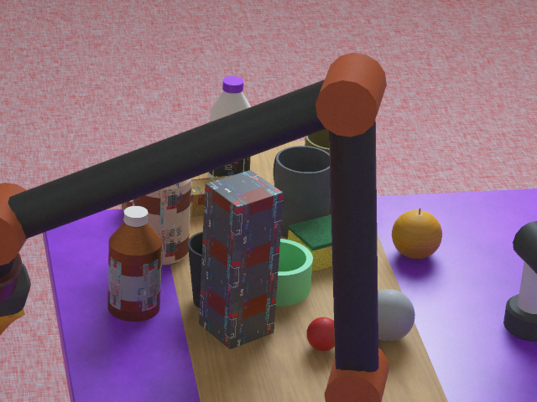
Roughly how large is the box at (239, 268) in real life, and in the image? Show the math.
Actual span ≈ 22.3 cm
Opposite edges: (236, 346), (245, 171)
Span in pixels = √((245 - 236)² + (346 - 171)²) = 175 px
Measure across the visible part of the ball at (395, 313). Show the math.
Actual span ≈ 6.2 cm
Opposite edges: (395, 289), (397, 339)
Span in pixels = √((397 - 395)² + (339 - 289)²) = 50 px
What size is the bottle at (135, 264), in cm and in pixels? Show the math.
Actual span ≈ 15.2 cm
Opposite edges: (135, 206), (135, 321)
Span in pixels = 321 - 206 = 115 px
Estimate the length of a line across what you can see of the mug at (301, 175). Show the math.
Actual span ≈ 11.1 cm
Opposite edges: (300, 145), (303, 221)
Span in pixels = √((303 - 300)² + (221 - 145)²) = 76 px
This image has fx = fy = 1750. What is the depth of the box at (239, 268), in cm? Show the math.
Depth = focal length · actual span / span in pixels = 1750 · 22.3 / 175 = 223.0 cm
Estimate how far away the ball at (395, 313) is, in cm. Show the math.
Depth = focal length · actual span / span in pixels = 1750 · 6.2 / 50 = 217.0 cm
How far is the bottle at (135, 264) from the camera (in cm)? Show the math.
Depth = focal length · actual span / span in pixels = 1750 · 15.2 / 115 = 231.3 cm
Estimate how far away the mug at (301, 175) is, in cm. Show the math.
Depth = focal length · actual span / span in pixels = 1750 · 11.1 / 76 = 255.6 cm
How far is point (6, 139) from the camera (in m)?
4.13
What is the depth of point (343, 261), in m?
1.82
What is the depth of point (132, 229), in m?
2.20
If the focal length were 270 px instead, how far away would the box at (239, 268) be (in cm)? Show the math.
Depth = focal length · actual span / span in pixels = 270 · 22.3 / 175 = 34.4 cm
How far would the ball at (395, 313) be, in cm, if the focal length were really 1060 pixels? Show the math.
Depth = focal length · actual span / span in pixels = 1060 · 6.2 / 50 = 131.4 cm
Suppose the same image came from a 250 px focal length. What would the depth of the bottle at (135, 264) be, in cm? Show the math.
Depth = focal length · actual span / span in pixels = 250 · 15.2 / 115 = 33.0 cm
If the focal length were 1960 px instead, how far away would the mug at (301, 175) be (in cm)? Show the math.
Depth = focal length · actual span / span in pixels = 1960 · 11.1 / 76 = 286.3 cm
